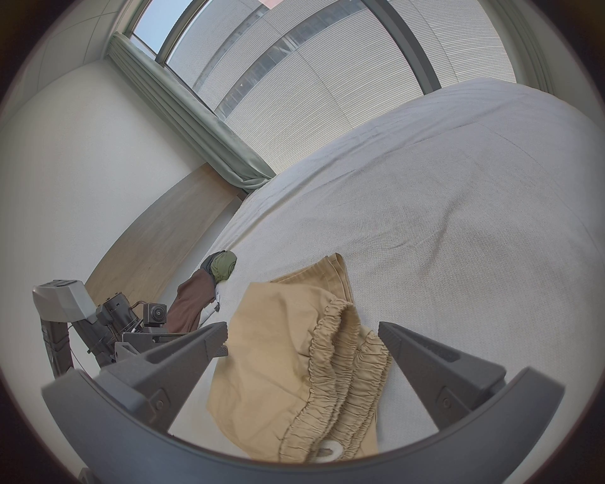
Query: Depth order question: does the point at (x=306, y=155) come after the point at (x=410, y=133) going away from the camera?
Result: yes
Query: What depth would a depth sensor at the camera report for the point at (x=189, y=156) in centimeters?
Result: around 109.6cm
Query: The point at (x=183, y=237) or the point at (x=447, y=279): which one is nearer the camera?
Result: the point at (x=447, y=279)
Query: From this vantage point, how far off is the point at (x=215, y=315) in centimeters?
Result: around 39.0cm
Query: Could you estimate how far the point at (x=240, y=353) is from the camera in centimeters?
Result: around 20.0cm
